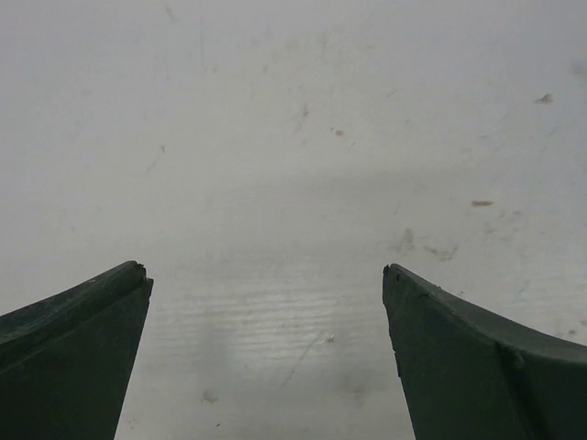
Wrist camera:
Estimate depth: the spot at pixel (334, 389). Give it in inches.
8.2 in, roughly.
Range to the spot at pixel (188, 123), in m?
0.265 m from the camera.
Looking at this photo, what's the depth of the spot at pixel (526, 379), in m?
0.063 m.
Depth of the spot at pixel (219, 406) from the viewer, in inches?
8.1 in from the camera.
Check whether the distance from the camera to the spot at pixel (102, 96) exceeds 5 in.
yes
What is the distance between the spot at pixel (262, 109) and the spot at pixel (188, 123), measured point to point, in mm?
Estimated: 51 mm.
